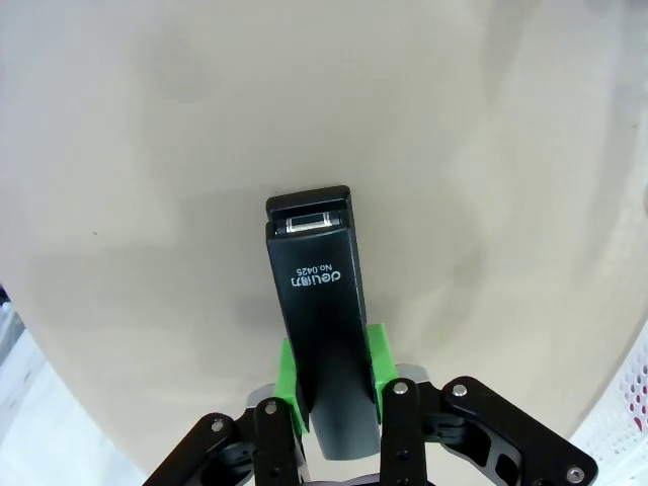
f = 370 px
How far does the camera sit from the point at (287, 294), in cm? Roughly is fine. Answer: 12 centimetres
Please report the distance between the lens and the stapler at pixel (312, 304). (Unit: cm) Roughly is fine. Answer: 12 centimetres
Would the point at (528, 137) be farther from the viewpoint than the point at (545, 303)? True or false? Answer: false
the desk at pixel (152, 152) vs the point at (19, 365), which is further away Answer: the point at (19, 365)
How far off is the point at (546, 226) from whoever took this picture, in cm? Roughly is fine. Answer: 15 centimetres
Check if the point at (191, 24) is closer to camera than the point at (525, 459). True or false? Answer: false
